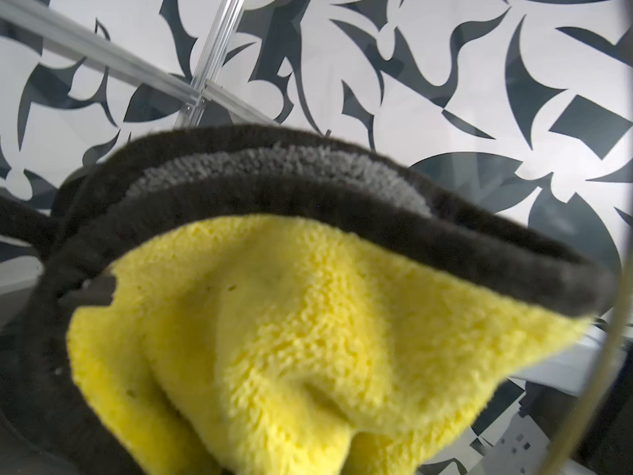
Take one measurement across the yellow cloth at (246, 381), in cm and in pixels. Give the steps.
Physical size ≈ 9.1 cm
Opposite edges: (73, 379), (495, 385)
Apparent size = √((495 - 73)² + (385 - 379)²) = 422 px
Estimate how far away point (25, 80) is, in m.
0.44
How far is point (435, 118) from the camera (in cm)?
58.3
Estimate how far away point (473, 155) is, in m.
0.57
